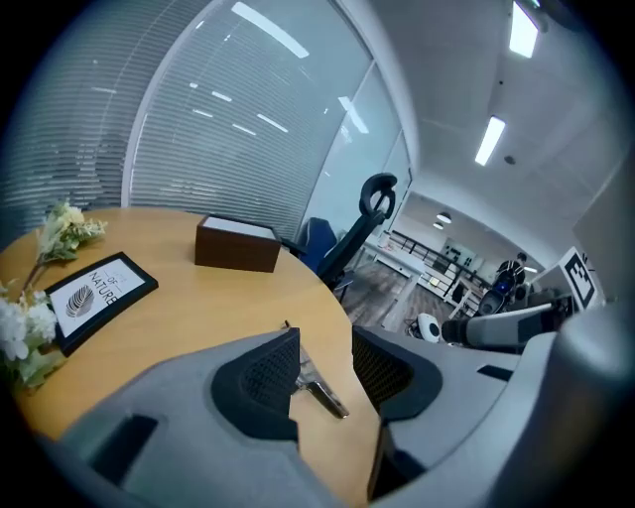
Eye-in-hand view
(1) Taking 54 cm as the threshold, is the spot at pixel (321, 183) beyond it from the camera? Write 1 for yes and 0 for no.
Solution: 1
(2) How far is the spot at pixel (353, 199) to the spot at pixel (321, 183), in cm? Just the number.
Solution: 61.0
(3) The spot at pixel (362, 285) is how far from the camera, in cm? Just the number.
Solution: 235.6
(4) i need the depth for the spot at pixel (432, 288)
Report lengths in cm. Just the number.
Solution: 335.7
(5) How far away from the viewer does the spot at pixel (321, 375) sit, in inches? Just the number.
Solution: 7.7
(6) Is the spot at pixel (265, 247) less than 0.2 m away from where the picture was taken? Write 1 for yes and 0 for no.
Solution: 0
